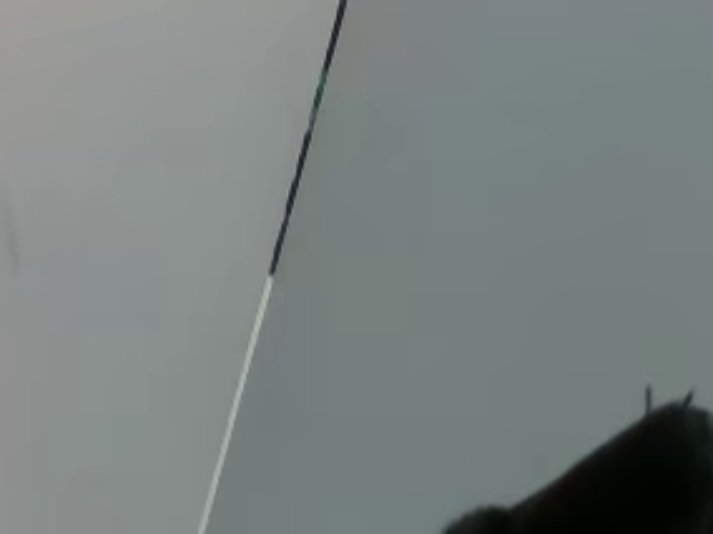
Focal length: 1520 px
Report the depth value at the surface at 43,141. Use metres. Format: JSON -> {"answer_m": 0.848}
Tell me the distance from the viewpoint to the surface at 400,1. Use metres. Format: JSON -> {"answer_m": 0.935}
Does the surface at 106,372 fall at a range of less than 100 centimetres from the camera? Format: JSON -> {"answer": true}
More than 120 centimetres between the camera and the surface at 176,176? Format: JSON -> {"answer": false}
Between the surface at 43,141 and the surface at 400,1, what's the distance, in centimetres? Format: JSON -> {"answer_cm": 23.2}
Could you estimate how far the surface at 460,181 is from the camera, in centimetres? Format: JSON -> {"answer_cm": 84.7}
